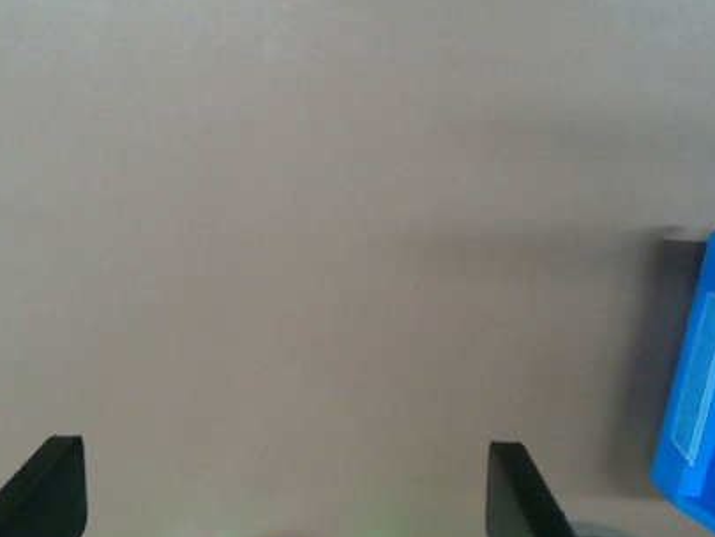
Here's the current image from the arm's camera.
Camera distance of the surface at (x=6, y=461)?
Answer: ~70.2 centimetres.
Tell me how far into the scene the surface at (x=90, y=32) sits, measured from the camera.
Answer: ~55.9 centimetres.
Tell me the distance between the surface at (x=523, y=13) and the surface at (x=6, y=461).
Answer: ~66.1 centimetres.
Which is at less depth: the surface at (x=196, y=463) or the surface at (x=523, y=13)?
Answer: The surface at (x=523, y=13).
